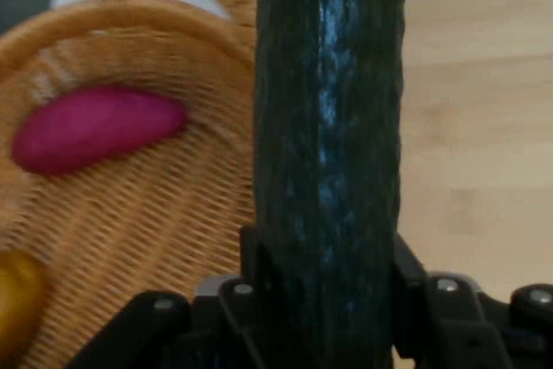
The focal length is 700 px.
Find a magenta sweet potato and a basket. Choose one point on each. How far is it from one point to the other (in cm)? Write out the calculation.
Magenta sweet potato: at (97, 129), depth ≈ 41.4 cm
Basket: at (106, 249), depth ≈ 43.3 cm
Offset across the image ≈ 7.4 cm
Depth offset = 43.3 - 41.4 = 1.9 cm
Straight-line distance = √(offset across the image² + depth offset²) = √(7.4² + 1.9²) = 7.6 cm
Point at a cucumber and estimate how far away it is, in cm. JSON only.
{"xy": [328, 97], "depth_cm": 14.3}
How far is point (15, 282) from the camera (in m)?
0.40
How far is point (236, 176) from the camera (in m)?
0.41
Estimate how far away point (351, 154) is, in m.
0.14
